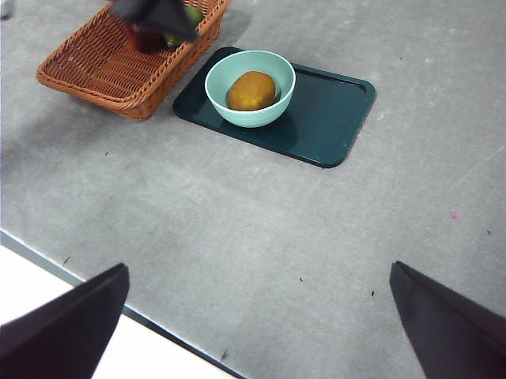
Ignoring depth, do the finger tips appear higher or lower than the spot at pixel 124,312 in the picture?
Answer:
In the picture, the finger tips appear higher than the spot at pixel 124,312.
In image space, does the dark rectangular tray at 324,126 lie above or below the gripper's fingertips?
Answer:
In the image, the dark rectangular tray at 324,126 is above the gripper's fingertips.
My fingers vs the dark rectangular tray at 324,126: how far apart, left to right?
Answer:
89 mm right, approximately.
